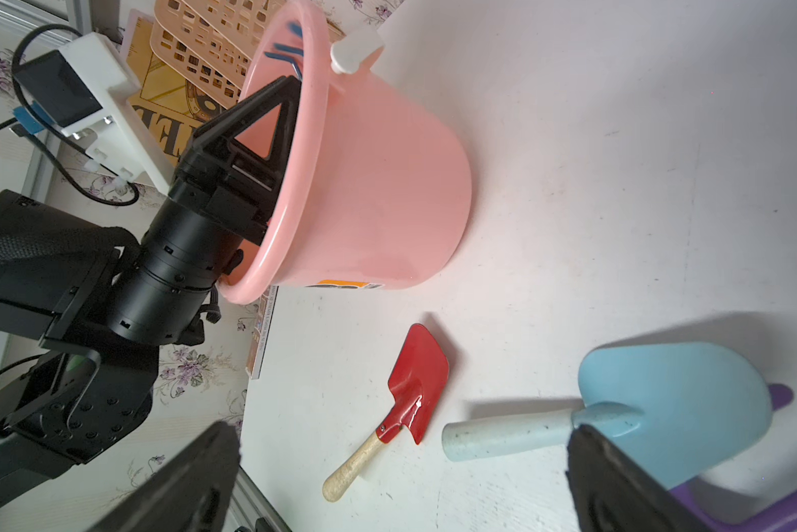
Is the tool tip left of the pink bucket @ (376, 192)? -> nope
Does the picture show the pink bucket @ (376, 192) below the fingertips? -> Nope.
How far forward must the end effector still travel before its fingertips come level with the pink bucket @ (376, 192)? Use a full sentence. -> Along the gripper's pointing direction, the pink bucket @ (376, 192) lies ahead of the fingertips by 16.8 cm.
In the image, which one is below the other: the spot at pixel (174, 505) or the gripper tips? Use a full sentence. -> The spot at pixel (174, 505) appears below the gripper tips in the image.
